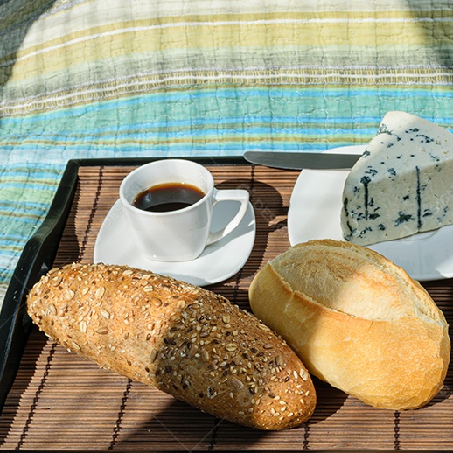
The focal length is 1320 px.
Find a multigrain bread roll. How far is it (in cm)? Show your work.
Position in the image: (174, 340)
Opposite edges: (36, 284), (313, 400)
Span in the image = √((313 − 36)² + (400 − 284)²) = 300 px
True span ≈ 18.0 cm
Distance = focal length × true span ÷ span in the image = 1320 × 18.0 ÷ 300 = 79.2 cm
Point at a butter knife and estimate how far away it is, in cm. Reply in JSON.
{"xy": [351, 159], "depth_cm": 94.2}
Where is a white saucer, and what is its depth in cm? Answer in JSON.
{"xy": [410, 248], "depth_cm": 89.5}
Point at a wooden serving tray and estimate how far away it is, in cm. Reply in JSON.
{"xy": [338, 442], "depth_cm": 78.5}
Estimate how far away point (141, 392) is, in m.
0.819
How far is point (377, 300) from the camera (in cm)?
79.7
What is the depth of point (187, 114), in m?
1.084
